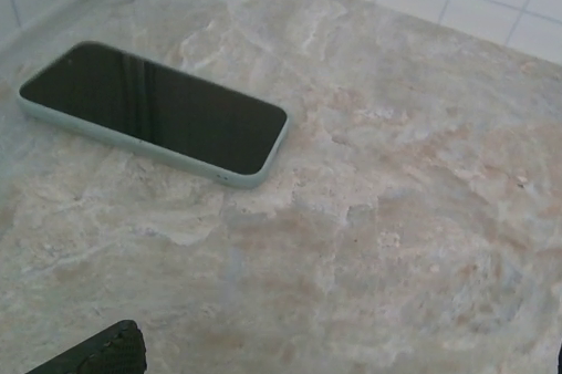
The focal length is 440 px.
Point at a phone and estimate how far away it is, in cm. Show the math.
Position in the image: (102, 92)
Edges: (41, 71), (276, 153)
Span in pixels = sqrt((276 - 41)^2 + (153 - 71)^2) = 249 px
Actual span: about 15.0 cm
Distance = focal length * actual span / span in pixels = 440 * 15.0 / 249 = 26.5 cm
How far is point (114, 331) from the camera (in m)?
0.085
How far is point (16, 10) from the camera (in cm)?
33.6
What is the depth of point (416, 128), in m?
0.332
